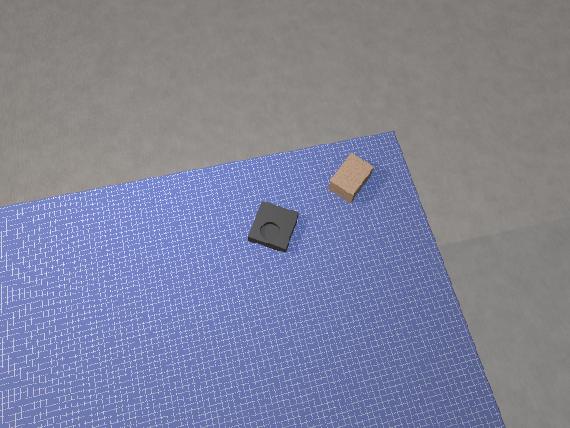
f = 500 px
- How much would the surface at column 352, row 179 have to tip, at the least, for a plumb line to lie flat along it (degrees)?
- About 90 degrees.
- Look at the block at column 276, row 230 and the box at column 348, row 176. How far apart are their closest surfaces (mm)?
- About 83 millimetres.
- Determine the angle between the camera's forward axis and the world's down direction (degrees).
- About 24 degrees.
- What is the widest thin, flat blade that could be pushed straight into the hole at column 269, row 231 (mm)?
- About 36 millimetres.
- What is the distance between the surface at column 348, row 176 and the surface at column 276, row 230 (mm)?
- About 170 millimetres.
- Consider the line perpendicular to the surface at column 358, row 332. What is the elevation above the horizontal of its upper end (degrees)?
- About 90 degrees.
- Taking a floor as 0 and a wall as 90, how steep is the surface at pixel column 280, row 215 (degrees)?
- About 0 degrees.
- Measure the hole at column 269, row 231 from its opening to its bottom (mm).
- About 9 millimetres.
